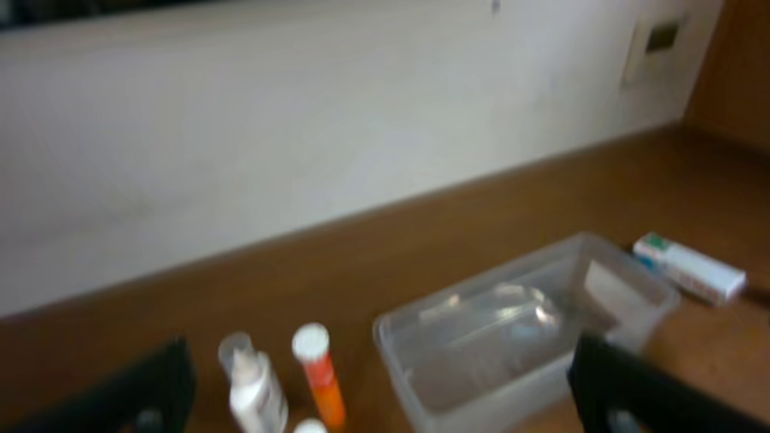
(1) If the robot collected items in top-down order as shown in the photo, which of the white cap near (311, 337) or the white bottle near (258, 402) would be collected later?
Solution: The white bottle
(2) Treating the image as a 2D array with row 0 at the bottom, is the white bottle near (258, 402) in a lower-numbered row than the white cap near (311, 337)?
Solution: Yes
